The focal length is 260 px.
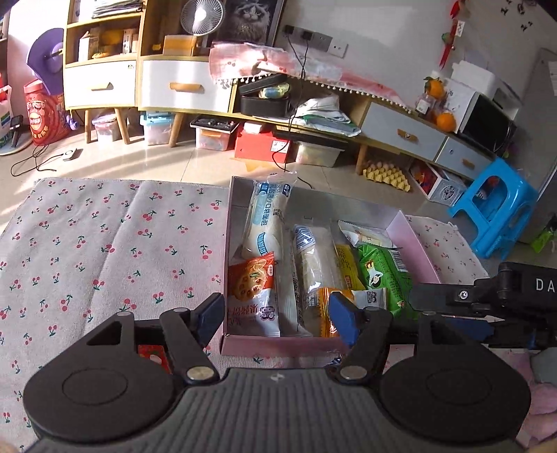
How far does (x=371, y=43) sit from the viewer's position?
0.905 metres

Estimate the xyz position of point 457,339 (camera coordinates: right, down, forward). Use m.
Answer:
(0.063, 0.036, 0.068)

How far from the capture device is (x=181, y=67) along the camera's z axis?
73.0 cm

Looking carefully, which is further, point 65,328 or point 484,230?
point 484,230

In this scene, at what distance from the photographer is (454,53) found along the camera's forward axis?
85.4 centimetres

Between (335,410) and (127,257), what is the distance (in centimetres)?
24.7

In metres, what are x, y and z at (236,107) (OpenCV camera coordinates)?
(-0.150, -0.487, 0.882)

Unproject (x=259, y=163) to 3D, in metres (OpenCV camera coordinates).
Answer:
(-0.066, -0.300, 1.032)

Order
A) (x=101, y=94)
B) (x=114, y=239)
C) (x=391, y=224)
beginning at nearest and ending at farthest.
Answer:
(x=114, y=239) < (x=391, y=224) < (x=101, y=94)

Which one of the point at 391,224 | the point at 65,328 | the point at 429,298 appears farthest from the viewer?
the point at 391,224

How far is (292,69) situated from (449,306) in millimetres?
932

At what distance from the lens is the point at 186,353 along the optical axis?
6.8 cm

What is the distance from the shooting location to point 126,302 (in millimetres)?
200

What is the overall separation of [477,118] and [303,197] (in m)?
1.193

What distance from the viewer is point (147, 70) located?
28.04 inches

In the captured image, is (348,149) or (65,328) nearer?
(65,328)

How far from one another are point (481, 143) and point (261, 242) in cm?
139.1

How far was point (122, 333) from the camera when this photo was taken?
7.2 cm

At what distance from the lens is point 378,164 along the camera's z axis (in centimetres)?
122.1

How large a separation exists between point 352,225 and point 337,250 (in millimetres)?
89

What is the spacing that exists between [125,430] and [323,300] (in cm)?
19.0

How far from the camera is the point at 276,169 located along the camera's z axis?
102.0 cm

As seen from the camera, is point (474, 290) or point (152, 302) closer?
point (474, 290)
